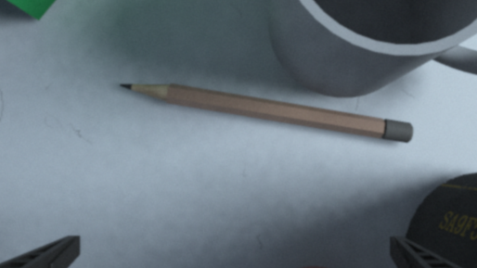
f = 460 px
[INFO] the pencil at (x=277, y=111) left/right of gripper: right
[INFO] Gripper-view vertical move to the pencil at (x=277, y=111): up
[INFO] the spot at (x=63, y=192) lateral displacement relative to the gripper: left: 0.076 meters
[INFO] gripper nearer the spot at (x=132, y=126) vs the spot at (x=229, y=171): the spot at (x=229, y=171)
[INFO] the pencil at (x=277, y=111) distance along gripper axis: 0.057 meters
